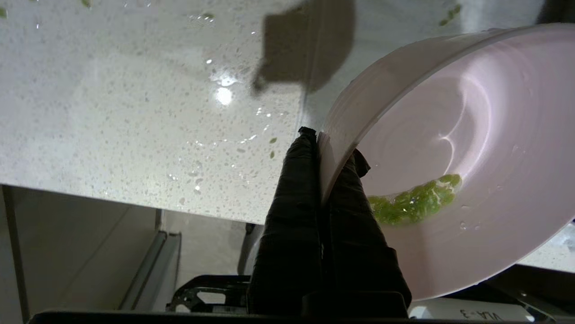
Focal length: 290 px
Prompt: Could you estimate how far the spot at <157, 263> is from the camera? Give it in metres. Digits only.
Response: 1.181

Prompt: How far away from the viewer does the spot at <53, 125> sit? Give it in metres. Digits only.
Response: 0.271

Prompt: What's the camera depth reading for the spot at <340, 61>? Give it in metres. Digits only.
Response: 0.278

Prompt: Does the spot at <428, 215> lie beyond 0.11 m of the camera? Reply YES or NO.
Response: YES

